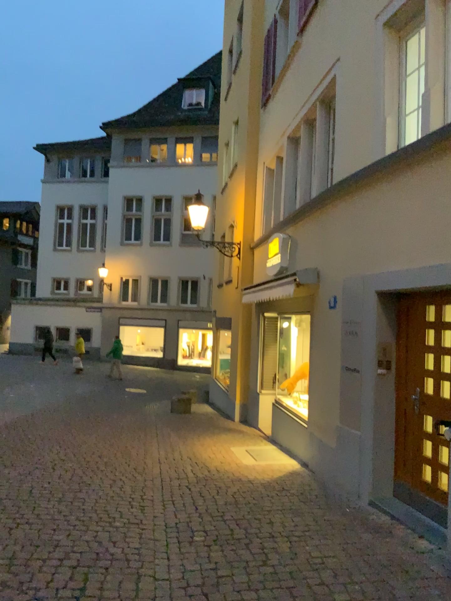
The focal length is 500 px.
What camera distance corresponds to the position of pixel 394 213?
4.57m

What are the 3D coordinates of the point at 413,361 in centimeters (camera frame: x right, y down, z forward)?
(176, 63, 464)

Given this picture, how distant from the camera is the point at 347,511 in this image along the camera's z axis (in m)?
4.41

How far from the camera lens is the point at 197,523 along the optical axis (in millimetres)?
4039

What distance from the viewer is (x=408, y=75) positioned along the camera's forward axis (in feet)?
15.3

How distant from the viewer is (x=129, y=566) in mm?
3244

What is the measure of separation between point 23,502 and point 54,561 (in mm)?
1120

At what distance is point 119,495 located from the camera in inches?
181

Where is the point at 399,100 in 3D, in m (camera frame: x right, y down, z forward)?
(1.67, -1.84, 4.76)

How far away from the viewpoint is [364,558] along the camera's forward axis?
344cm

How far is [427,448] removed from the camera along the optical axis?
14.5 ft

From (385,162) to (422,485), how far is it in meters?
2.97

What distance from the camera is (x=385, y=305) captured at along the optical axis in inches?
196

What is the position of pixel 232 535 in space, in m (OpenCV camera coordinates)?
(0.06, 1.85, 3.82)
